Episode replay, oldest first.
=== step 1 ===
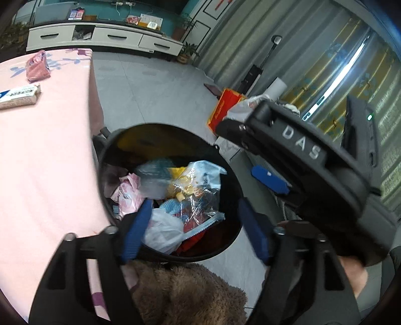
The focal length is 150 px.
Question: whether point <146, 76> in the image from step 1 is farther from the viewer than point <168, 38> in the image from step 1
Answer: nope

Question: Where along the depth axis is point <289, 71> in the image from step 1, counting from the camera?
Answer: 4 ft

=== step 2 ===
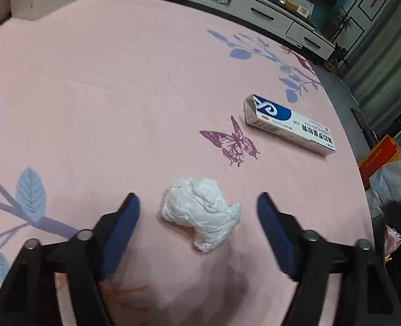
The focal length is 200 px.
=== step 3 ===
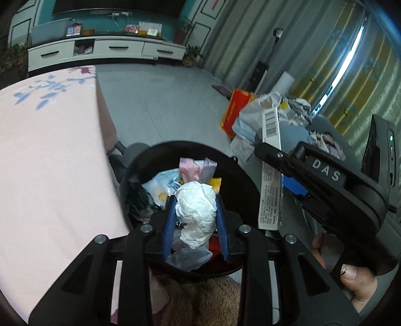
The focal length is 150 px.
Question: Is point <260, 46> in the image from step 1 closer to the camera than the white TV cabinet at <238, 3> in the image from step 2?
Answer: nope

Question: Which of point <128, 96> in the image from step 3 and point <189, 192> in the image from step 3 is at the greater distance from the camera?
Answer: point <128, 96> in the image from step 3

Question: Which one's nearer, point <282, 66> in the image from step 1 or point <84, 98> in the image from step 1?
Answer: point <84, 98> in the image from step 1

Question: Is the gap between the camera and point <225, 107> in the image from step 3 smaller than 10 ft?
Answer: yep

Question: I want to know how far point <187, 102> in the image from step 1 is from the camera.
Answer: 4 ft

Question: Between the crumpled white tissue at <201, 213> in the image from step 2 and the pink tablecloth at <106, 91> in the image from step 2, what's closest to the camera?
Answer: the crumpled white tissue

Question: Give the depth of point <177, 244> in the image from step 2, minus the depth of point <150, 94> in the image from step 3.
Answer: -3 ft

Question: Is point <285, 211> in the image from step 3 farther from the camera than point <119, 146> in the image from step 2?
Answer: yep

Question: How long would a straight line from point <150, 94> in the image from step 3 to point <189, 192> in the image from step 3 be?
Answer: 4 ft

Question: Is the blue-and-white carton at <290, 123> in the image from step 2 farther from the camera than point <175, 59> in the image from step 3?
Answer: nope

